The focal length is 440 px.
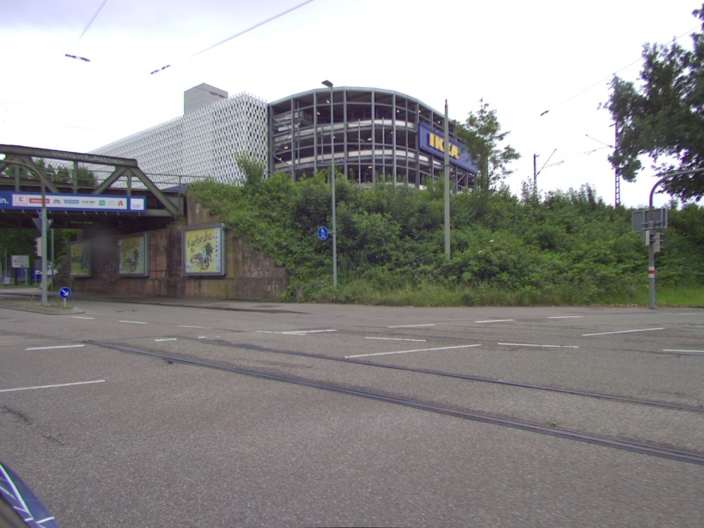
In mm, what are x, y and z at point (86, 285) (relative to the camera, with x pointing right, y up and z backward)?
(-20968, -1664, -34962)

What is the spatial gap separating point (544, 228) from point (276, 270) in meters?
16.3

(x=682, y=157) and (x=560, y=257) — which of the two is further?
(x=682, y=157)

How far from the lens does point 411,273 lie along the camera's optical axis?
2094cm

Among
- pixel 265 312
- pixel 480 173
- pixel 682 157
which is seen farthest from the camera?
pixel 682 157

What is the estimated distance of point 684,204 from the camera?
39.9 meters

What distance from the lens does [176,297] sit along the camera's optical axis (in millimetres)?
27074

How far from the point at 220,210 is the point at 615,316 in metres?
20.4

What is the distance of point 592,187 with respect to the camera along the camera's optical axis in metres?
36.6

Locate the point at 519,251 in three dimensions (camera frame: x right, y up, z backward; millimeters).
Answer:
(8406, 618, -21941)

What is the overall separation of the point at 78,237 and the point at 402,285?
29.9 metres

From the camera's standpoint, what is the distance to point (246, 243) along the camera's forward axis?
77.0ft

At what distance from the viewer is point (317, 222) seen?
24233mm

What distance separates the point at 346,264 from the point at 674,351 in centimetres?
1552

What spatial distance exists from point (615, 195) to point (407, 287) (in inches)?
1145

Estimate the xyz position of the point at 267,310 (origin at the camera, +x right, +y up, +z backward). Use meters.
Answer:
(-3.64, -1.95, -19.05)

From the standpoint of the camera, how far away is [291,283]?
69.9 ft

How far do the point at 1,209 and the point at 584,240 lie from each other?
34.0 m

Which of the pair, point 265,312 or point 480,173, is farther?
point 480,173

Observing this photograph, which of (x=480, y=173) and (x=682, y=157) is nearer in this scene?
(x=480, y=173)

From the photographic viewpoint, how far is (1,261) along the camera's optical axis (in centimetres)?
6185

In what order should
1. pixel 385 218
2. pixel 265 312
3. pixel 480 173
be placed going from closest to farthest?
pixel 265 312, pixel 385 218, pixel 480 173

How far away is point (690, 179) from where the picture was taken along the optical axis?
3165cm
